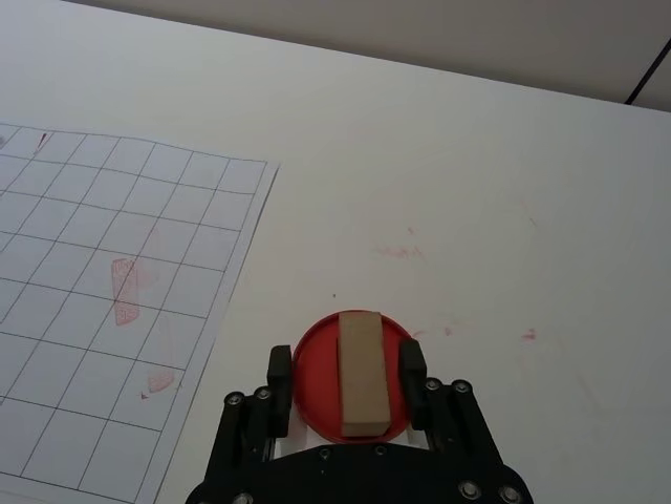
[request] depth check: the spot at pixel (520,83) beyond the spot at pixel (446,238)? Answer yes or no.
[reply] yes
[request] what is distance of the spot at pixel (590,282) to the camera
[reply] 24.2 cm
[request] Using depth, how far is the spot at pixel (446,238) from the spot at pixel (80,270)?
[reply] 21.8 cm
[request] What is the depth value of the spot at pixel (110,44)?
[reply] 33.1 cm
